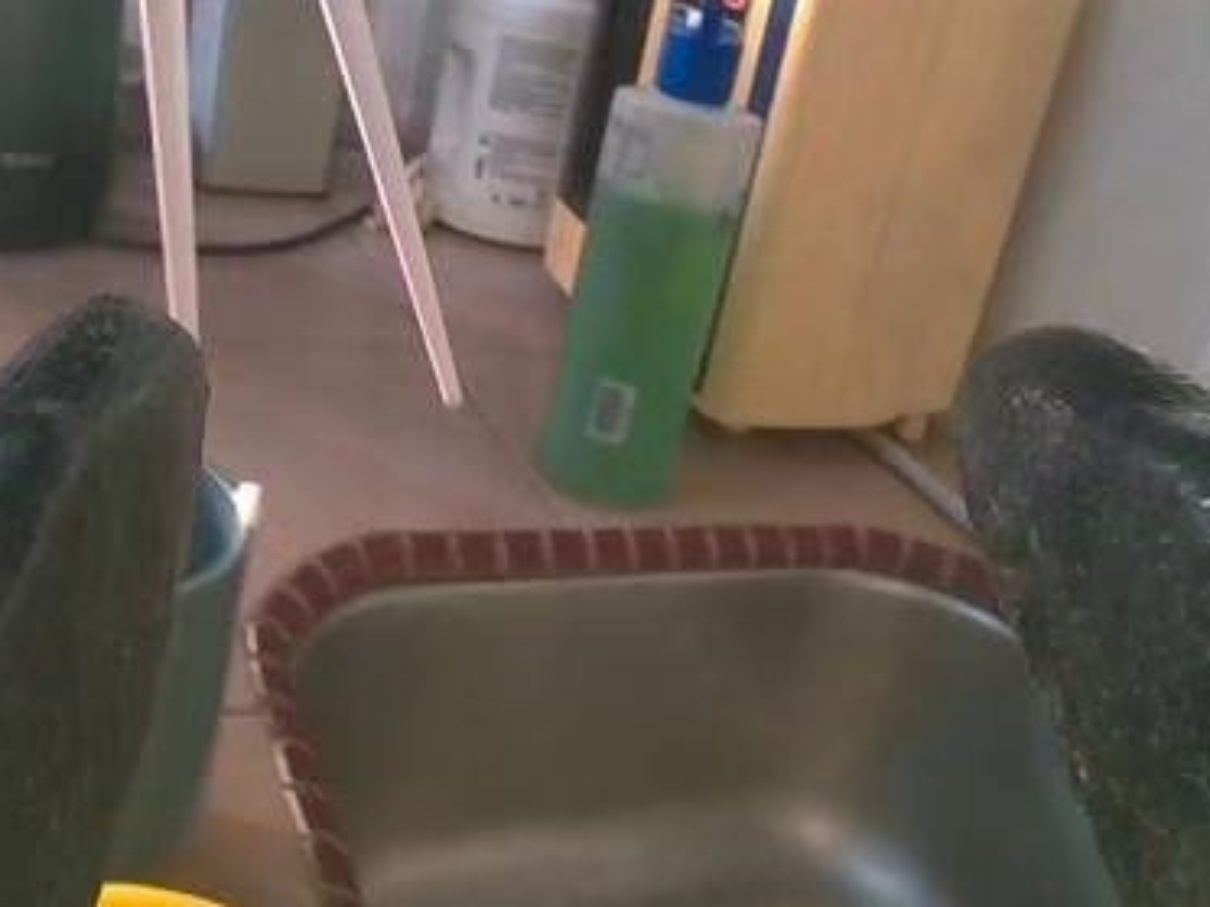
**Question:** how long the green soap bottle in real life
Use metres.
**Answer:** Roughly 0.205 metres.

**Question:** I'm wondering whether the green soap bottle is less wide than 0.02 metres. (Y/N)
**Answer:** N.

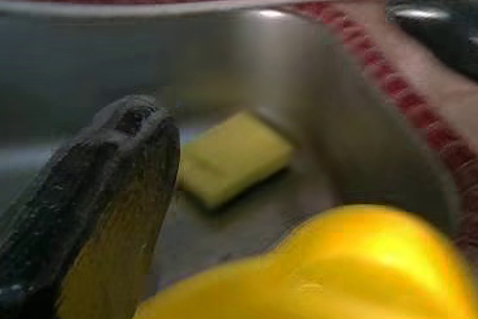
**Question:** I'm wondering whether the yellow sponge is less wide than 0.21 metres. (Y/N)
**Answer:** Y.

